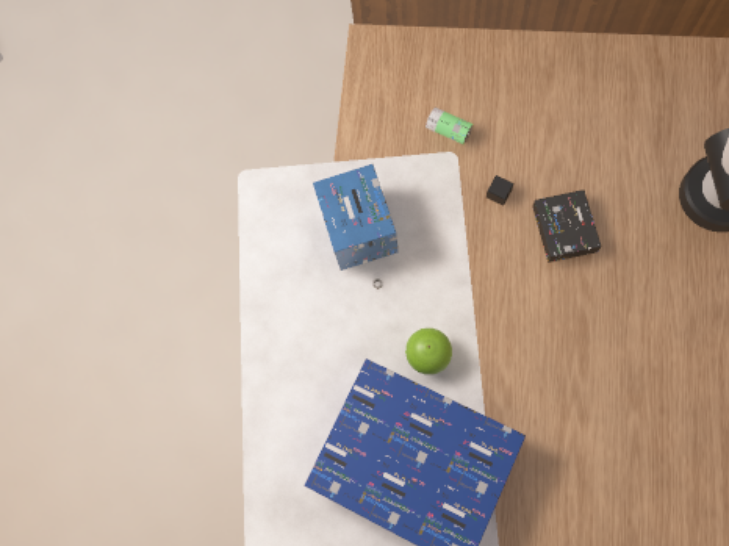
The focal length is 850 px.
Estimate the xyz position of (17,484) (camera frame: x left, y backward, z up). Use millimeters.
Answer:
(841, -2063, -513)

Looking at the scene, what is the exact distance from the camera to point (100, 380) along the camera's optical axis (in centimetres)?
211.6

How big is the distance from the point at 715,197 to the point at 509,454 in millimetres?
438

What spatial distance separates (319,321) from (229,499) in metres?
0.983

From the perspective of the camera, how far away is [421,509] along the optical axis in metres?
1.061

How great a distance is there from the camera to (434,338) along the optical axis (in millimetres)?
1121

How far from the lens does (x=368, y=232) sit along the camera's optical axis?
1.125m

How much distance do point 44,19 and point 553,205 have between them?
5.968 feet

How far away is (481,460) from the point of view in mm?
1071

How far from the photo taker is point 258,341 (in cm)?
119.2

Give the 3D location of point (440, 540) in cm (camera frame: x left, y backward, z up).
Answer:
(-9.1, -105.0, -32.3)

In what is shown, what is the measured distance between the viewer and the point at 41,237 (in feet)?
7.309

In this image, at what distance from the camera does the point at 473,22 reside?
1.422 m

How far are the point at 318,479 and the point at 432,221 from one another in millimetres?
393
